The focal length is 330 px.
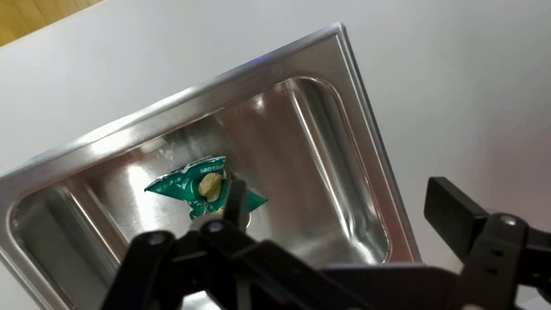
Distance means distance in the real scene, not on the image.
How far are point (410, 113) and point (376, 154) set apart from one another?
64mm

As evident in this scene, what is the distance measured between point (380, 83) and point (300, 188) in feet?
0.675

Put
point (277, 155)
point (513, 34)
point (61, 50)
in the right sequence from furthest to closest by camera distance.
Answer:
point (277, 155), point (513, 34), point (61, 50)

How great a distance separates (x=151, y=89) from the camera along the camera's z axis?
365 mm

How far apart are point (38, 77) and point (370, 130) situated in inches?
14.65

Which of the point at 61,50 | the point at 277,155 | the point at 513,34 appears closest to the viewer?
the point at 61,50

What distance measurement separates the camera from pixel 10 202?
1.258ft

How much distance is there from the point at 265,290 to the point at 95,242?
49.6cm

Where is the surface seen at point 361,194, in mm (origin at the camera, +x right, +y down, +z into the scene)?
(120, 55, 470)

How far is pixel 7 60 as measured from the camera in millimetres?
343

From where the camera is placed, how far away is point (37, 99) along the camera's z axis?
0.357 metres

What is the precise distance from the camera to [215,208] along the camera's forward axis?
0.464 metres

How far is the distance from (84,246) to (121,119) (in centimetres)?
23.4

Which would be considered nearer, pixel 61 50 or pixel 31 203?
pixel 61 50

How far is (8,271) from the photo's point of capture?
412mm

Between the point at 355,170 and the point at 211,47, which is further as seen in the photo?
the point at 355,170

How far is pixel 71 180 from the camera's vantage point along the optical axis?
471mm

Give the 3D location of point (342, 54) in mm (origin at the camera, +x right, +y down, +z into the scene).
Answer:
(75, -112, 372)

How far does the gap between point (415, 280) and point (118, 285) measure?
0.256 feet

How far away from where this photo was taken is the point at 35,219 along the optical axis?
42.3 cm

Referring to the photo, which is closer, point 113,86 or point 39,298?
point 113,86

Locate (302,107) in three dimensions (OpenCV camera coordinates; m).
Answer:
(0.039, -0.068, 0.476)

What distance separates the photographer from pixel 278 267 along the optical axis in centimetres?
8.8
